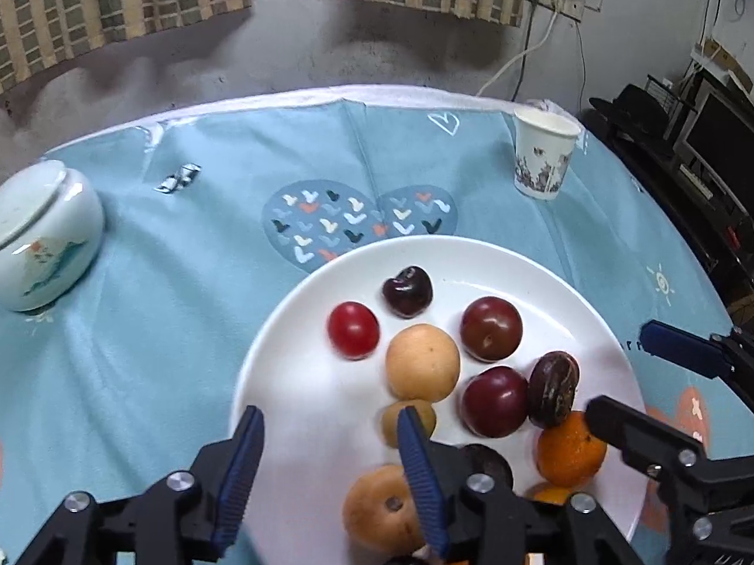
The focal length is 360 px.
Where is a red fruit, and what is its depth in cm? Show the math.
Position in the image: (353, 327)
Endpoints: (338, 306), (369, 354)
Size in the image = √((369 - 338)² + (354 - 306)²) = 57 px
Physical size ≈ 3.2 cm
Distance = focal length × physical size / size in the image = 360 × 3.2 / 57 = 20.2 cm
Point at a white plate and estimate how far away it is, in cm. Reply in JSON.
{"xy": [320, 403], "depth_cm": 19.8}
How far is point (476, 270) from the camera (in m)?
0.23
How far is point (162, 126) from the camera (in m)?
0.38
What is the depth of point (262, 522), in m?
0.14
